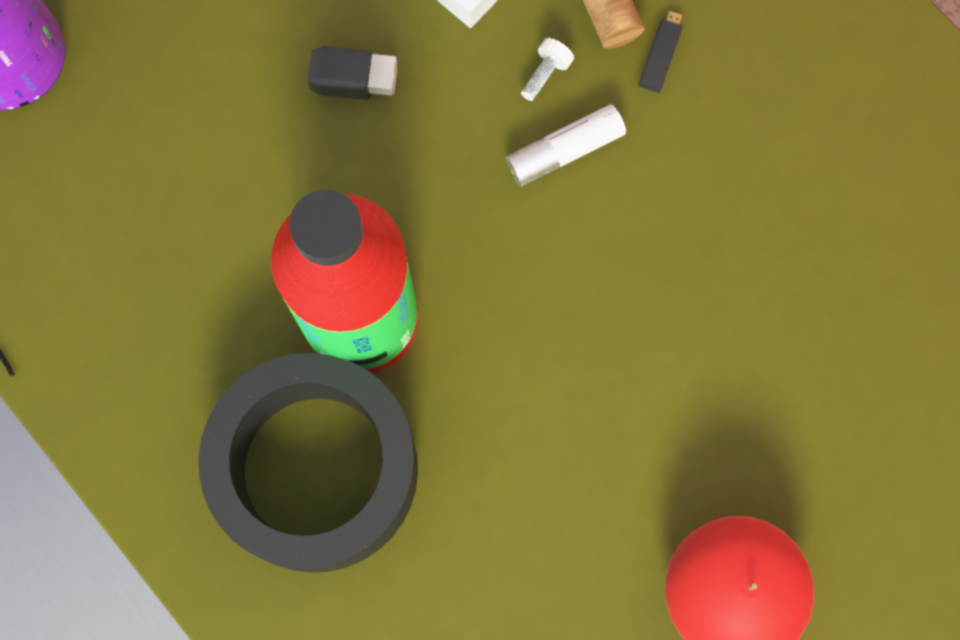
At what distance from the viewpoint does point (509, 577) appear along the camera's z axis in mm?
762

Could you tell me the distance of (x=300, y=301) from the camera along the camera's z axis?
0.659 meters

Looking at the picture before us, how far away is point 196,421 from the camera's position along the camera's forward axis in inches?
30.76

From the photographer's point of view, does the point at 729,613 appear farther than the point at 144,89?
No

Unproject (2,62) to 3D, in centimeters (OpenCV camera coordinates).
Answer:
(-24.7, -13.3, 76.4)

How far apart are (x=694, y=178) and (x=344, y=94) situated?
0.198m

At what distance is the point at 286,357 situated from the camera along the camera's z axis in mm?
740

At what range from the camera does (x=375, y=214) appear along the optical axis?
0.662 meters

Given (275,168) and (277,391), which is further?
(275,168)

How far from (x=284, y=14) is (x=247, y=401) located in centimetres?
23.4

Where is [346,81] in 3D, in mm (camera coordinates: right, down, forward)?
(-73, -130, 802)

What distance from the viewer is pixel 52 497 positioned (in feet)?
5.018

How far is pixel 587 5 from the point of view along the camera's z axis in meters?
0.815

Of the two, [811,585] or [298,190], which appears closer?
[811,585]

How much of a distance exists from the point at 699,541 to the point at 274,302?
259 millimetres

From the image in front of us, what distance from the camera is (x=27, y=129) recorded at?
2.684 feet

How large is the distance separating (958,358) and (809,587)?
16.4cm
